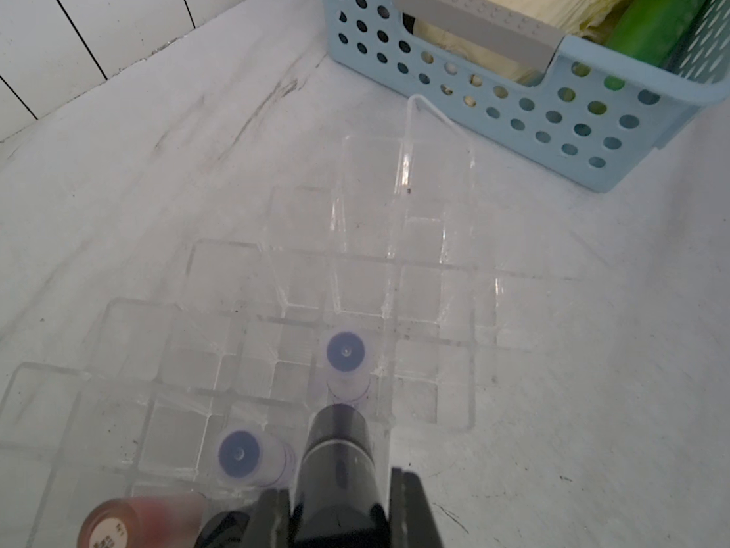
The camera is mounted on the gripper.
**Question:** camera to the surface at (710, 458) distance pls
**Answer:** Around 21.3 cm

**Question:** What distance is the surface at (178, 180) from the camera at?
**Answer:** Around 25.2 cm

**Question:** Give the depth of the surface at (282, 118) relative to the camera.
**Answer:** Around 27.0 cm

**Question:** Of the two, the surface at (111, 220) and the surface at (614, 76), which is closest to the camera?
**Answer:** The surface at (614, 76)

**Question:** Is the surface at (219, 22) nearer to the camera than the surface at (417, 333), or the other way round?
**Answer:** The surface at (417, 333)

